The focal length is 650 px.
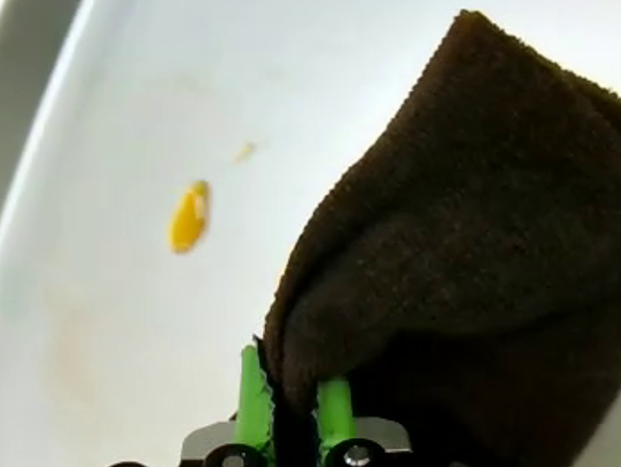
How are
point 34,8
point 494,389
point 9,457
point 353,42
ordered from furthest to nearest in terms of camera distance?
point 9,457, point 34,8, point 353,42, point 494,389

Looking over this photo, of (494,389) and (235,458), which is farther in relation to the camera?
(494,389)

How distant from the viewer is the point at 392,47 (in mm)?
162

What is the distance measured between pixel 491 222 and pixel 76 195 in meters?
0.14

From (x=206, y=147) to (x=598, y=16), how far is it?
0.11 m

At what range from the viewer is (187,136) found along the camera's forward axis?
18.9cm

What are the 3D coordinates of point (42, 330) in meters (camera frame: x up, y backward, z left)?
(-0.035, -0.217, 0.094)

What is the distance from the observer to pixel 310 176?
0.17 meters

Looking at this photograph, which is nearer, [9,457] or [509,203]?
[509,203]

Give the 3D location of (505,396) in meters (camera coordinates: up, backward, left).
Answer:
(-0.036, -0.136, -0.042)

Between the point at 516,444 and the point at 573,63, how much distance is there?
0.293ft

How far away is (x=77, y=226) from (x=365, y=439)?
135 millimetres

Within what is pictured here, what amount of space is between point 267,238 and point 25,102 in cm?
10.1

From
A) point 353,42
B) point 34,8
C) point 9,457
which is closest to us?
point 353,42

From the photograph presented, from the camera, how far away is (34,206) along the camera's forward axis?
21.6cm

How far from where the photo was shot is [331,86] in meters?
0.17

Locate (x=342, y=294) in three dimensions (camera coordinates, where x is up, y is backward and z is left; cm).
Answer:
(-1.2, -12.4, -0.6)

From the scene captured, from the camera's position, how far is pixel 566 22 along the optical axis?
0.14 metres

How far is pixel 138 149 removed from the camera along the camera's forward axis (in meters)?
0.20

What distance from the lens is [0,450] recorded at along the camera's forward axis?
0.23 m

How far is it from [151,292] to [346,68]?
89mm

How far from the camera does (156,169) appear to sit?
0.637ft
